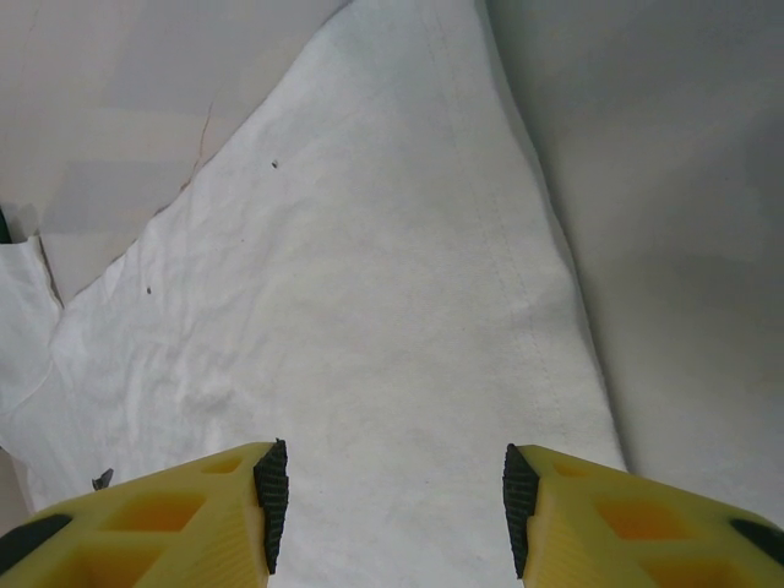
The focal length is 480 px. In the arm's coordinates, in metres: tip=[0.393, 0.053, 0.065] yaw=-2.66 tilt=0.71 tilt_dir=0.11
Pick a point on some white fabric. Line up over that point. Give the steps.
White fabric: at (360, 300)
Spot straight below the gripper: (513, 384)
Gap right in the image ≈ -0.057 m
Gap up in the image ≈ 0.015 m
Image right, in the arm's axes = (cos(yaw), sin(yaw)) = (cos(-2.66), sin(-2.66)) = (-0.886, -0.463)
Image up, in the arm's axes = (-sin(yaw), cos(yaw)) = (0.463, -0.886)
Move = gap right × image right + gap up × image up = -0.057 × (-0.886, -0.463) + 0.015 × (0.463, -0.886) = (0.057, 0.013) m
Goal = tip + move = (0.393, 0.053) + (0.057, 0.013) = (0.450, 0.066) m
Distance to move = √(0.057² + 0.013²) = 0.058 m
Lined up before moving (within 0.02 m)? 0.058 ≥ 0.02, so no
